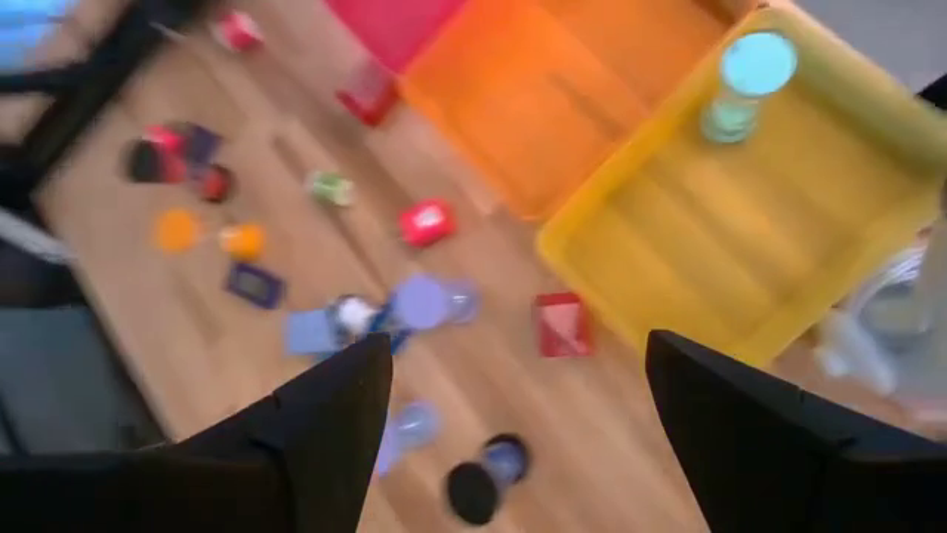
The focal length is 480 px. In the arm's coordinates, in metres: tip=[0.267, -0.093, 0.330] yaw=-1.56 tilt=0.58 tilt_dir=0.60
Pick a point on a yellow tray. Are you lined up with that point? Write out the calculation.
Yellow tray: pixel (712, 242)
Spot straight below the gripper: (619, 328)
Offset right in the picture ≈ 0.077 m
Offset up in the picture ≈ 0.074 m
Picture right, in the arm's axes = (cos(yaw), sin(yaw)) = (cos(-1.56), sin(-1.56)) = (0.011, -1.000)
Picture up, in the arm's axes = (-sin(yaw), cos(yaw)) = (1.000, 0.011)
Move = offset right · picture right + offset up · picture up = 0.077 · (0.011, -1.000) + 0.074 · (1.000, 0.011) = (0.075, -0.076) m
Target = tip + move = (0.267, -0.093) + (0.075, -0.076) = (0.342, -0.169) m
Distance to move = √(0.075² + (-0.076)²) = 0.107 m
Lined up (within 0.02 m)? 0.107 ≥ 0.02, so no
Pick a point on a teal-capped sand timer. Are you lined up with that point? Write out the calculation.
Teal-capped sand timer: pixel (758, 61)
Spot straight below the gripper: (619, 328)
Offset right in the picture ≈ 0.100 m
Offset up in the picture ≈ 0.180 m
Picture right, in the arm's axes = (cos(yaw), sin(yaw)) = (cos(-1.56), sin(-1.56)) = (0.011, -1.000)
Picture up, in the arm's axes = (-sin(yaw), cos(yaw)) = (1.000, 0.011)
Move = offset right · picture right + offset up · picture up = 0.100 · (0.011, -1.000) + 0.180 · (1.000, 0.011) = (0.181, -0.098) m
Target = tip + move = (0.267, -0.093) + (0.181, -0.098) = (0.448, -0.191) m
Distance to move = √(0.181² + (-0.098)²) = 0.206 m
Lined up (within 0.02 m)? 0.206 ≥ 0.02, so no
